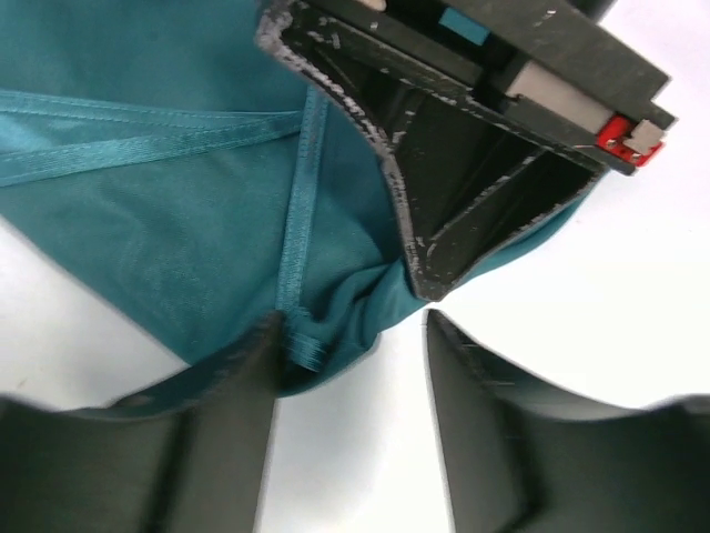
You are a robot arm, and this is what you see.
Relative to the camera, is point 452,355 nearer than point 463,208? yep
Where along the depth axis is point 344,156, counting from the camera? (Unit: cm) ~18.1 centimetres
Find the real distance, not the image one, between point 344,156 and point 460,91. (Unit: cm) ~8.6 centimetres
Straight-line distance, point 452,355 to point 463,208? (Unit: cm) ~5.0 centimetres
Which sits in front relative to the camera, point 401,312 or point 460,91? point 460,91
